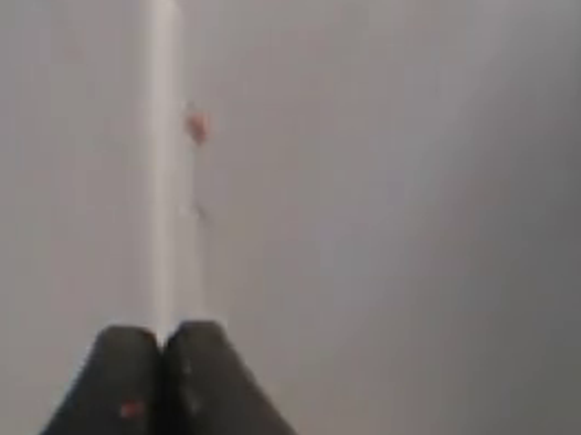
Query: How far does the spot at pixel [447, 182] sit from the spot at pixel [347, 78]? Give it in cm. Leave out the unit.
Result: 13.5
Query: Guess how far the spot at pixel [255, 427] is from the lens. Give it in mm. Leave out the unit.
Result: 98
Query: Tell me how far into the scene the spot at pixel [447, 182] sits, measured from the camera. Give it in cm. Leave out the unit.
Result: 86.8
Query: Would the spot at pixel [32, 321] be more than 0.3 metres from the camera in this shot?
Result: yes
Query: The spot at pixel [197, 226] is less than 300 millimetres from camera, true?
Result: no
